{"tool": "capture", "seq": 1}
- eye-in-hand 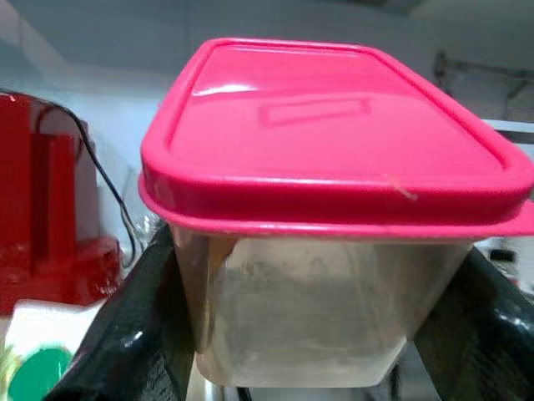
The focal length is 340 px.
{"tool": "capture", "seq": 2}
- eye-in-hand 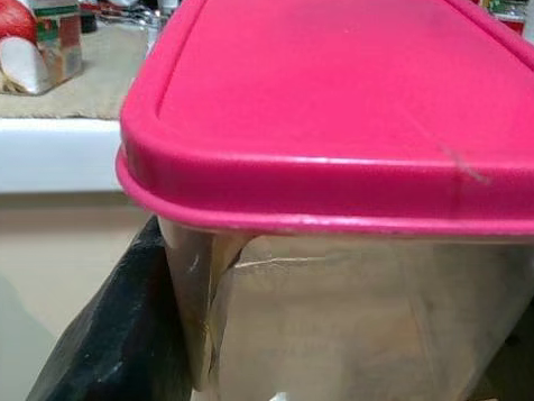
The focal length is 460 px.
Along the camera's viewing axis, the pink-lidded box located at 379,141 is 55 mm out.
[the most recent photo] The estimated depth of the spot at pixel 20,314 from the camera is 285 mm.
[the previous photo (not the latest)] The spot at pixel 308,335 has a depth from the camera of 77 mm.
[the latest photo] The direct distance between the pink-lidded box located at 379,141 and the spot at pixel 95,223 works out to 237 mm.
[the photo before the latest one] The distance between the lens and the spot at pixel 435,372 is 72 mm.
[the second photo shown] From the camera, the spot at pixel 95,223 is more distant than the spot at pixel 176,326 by 190 mm.
